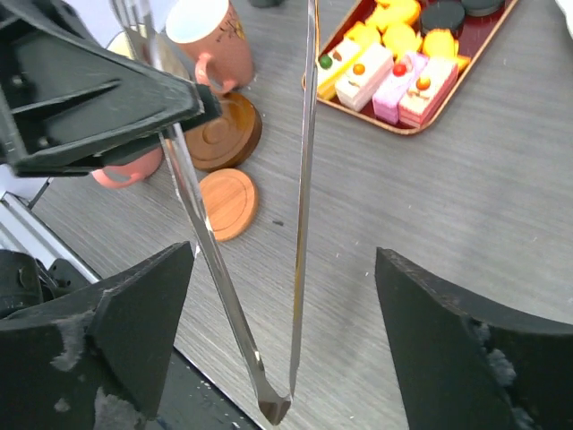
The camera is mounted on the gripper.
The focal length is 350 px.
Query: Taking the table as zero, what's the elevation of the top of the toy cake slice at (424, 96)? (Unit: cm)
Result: 5.0 cm.
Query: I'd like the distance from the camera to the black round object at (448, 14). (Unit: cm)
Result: 38.5 cm.
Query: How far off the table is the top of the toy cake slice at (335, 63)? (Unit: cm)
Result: 4.6 cm.
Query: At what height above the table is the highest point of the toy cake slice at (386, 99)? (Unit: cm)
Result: 4.8 cm.
